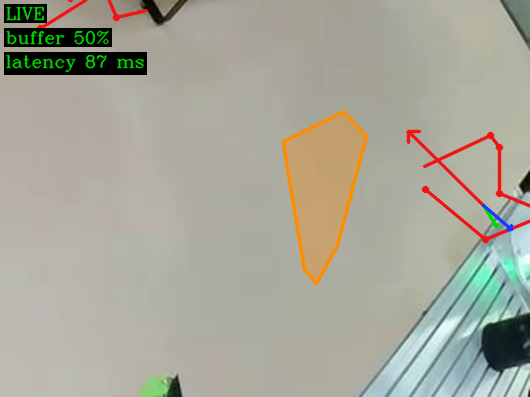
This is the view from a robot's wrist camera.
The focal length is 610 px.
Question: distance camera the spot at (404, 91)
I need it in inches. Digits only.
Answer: 29.0

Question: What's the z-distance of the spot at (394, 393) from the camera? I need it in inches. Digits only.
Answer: 29.1

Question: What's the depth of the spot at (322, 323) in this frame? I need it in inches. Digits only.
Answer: 20.5

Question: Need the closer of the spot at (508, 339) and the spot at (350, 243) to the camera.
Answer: spot at (350, 243)

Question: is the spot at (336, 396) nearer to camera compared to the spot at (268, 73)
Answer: Yes

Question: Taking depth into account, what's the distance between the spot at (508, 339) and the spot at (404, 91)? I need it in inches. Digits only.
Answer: 16.8

